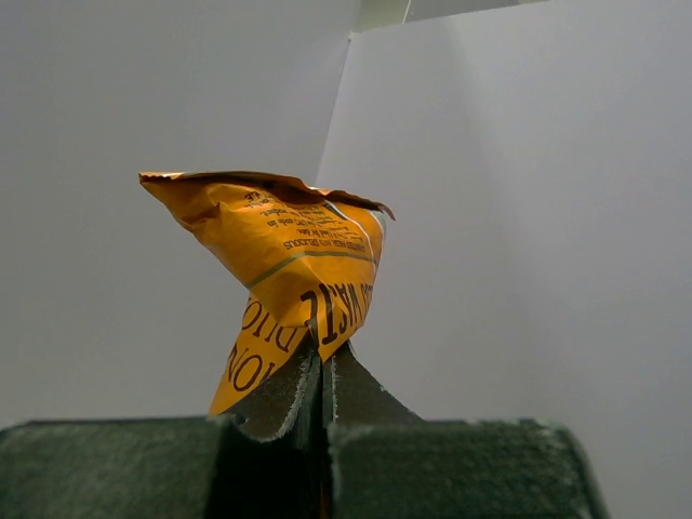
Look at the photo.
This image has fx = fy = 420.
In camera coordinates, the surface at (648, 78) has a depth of 43.8 centimeters.
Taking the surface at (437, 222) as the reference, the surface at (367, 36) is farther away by 10.1 centimeters.
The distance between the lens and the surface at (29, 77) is 42.0 centimeters.
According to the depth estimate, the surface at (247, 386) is 13.7 centimeters from the camera.
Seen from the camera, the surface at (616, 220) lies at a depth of 45.1 centimeters.
